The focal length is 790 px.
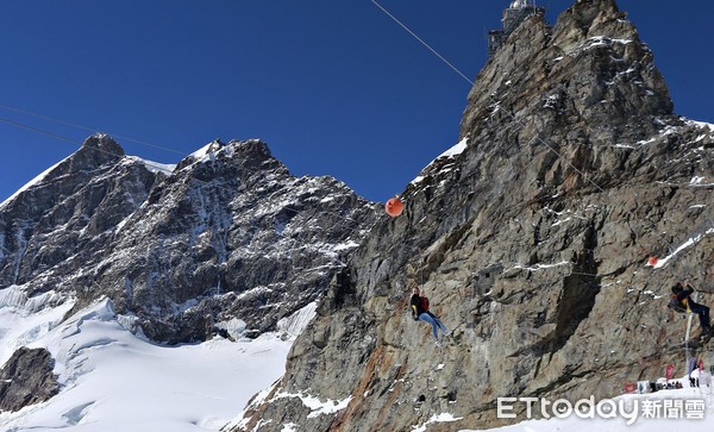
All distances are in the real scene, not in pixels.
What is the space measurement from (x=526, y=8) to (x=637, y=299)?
4145 centimetres

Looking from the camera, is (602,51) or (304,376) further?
(304,376)

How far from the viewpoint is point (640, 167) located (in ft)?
146

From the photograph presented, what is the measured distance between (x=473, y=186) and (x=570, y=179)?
29.2ft

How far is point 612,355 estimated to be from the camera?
3975 centimetres

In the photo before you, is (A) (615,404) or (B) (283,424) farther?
(B) (283,424)

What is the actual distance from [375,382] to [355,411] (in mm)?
2854

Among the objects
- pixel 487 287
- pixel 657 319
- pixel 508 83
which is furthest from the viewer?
pixel 508 83

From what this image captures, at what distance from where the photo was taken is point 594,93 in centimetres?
4966

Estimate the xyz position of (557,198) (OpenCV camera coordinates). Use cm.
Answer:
(1188, -106, 4700)

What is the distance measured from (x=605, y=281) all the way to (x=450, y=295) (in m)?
11.1

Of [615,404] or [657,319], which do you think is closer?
[615,404]

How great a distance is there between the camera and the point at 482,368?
4562cm

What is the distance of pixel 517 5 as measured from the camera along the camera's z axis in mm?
75438

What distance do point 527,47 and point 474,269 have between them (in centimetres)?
1949

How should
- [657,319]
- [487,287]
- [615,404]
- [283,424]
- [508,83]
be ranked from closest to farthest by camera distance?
[615,404], [657,319], [487,287], [508,83], [283,424]

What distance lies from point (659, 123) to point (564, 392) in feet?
56.9

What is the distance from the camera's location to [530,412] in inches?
1571

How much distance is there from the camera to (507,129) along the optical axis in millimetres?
53812

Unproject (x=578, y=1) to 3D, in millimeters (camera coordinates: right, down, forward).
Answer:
(15513, -14972, 55469)

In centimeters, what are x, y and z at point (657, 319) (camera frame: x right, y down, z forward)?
(1476, 508, 3897)

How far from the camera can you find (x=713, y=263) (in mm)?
38219

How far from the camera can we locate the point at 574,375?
40750mm
